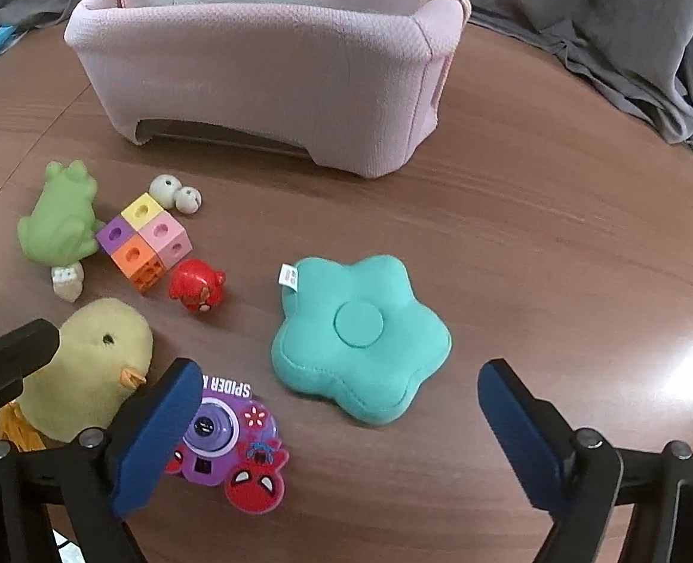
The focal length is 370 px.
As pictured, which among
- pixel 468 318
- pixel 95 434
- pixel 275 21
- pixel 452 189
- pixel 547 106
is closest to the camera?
pixel 95 434

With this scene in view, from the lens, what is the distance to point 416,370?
146mm

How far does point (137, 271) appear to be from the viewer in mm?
160

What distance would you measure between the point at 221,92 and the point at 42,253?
0.420 feet

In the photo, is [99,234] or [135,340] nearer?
[135,340]

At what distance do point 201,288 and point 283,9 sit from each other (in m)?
0.122

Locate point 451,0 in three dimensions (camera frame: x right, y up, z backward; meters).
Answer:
(0.054, 0.139, -0.139)

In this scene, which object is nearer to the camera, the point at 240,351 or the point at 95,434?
the point at 95,434

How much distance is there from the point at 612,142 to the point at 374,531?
1.325 feet

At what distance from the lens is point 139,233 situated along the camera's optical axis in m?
0.168

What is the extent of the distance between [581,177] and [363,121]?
0.208m

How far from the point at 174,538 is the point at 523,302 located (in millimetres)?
217

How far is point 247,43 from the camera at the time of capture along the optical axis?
0.133 m

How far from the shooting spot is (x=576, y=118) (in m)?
0.302

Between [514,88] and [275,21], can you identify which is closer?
[275,21]

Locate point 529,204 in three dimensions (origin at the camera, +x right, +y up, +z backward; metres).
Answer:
(0.128, 0.052, -0.230)

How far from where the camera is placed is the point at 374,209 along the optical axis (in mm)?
212

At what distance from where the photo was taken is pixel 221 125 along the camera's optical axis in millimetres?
191

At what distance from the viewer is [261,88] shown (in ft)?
0.527

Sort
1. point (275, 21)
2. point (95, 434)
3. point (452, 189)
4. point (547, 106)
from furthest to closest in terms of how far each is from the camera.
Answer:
point (547, 106), point (452, 189), point (275, 21), point (95, 434)

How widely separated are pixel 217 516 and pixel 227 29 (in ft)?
0.693

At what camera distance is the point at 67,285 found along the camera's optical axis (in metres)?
0.152

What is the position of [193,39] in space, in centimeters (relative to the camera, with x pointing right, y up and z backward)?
(-7.0, 11.0, -13.1)
